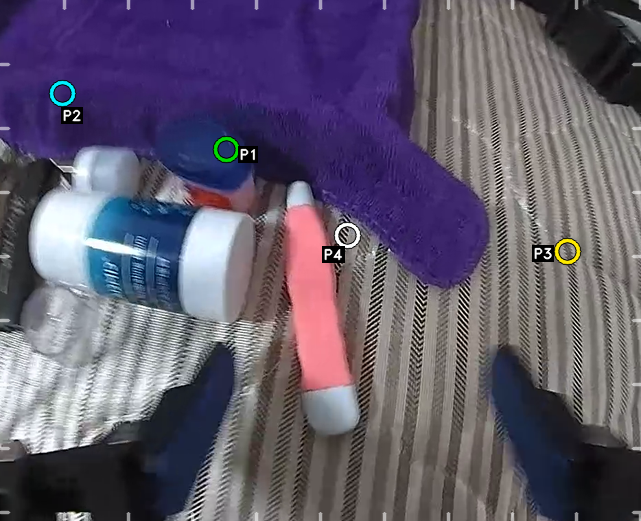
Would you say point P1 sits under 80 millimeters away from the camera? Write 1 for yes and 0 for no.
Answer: 0
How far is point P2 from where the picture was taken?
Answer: 144 millimeters, roughly.
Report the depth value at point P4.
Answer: I'd say 157 millimeters.
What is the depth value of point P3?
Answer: It's roughly 157 millimeters from the lens.
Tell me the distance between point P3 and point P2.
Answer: They're about 225 millimeters apart.
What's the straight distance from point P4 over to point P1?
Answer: Around 55 millimeters.
